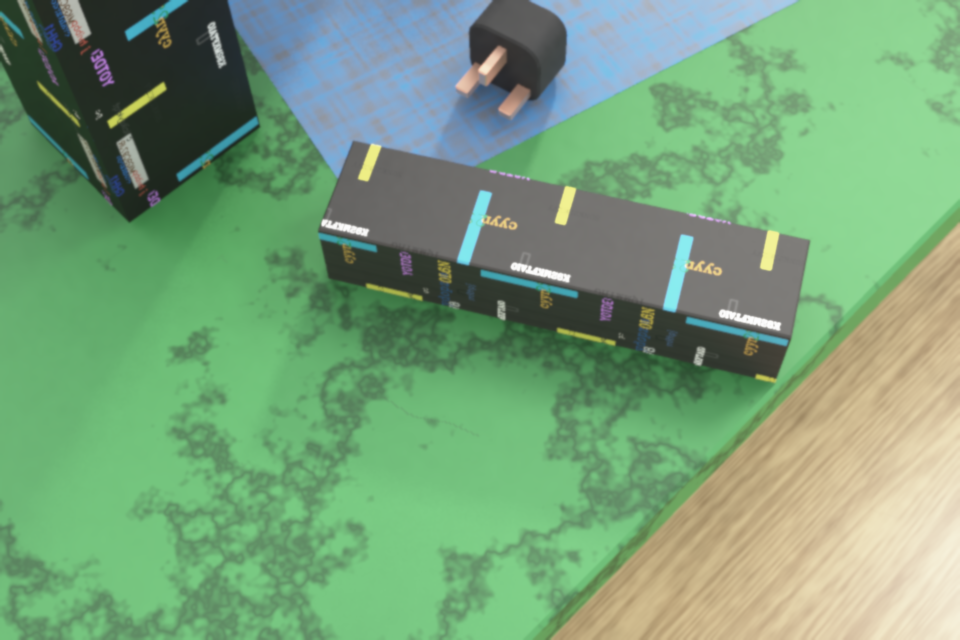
1. How far away from the viewer does the charger at (515, 52) sit, in inches? No need to be exact. Answer in a sentence.
Measured from the camera, the charger at (515, 52) is 23 inches away.
2. Compute the norm of the vector from the charger at (515, 52) to the box at (565, 260). Use inches. No need to be exact. Answer in a sentence.
The 3D distance between the charger at (515, 52) and the box at (565, 260) comes to 4 inches.
3. Next, the distance between the point at (550, 297) and the point at (445, 222). Use inches. No need to be exact. Answer in a sentence.
A straight line from the point at (550, 297) to the point at (445, 222) would be 2 inches long.
4. What distance is the point at (870, 319) from the camera at, in inches? No need to be exact. Answer in a sentence.
The depth of the point at (870, 319) is 59 inches.
5. Depth to the point at (256, 287), please. Use inches. No need to be exact. Answer in a sentence.
The z-distance from the camera to the point at (256, 287) is 23 inches.
6. What distance separates the box at (565, 260) from the camera, in inches? No need to be exact. Answer in a sentence.
The distance between the lens and the box at (565, 260) is 21 inches.
7. Compute the depth of the point at (445, 222) in camera coordinates. Use inches. No need to be exact. Answer in a sentence.
Relative to the camera, the point at (445, 222) sits at a depth of 21 inches.
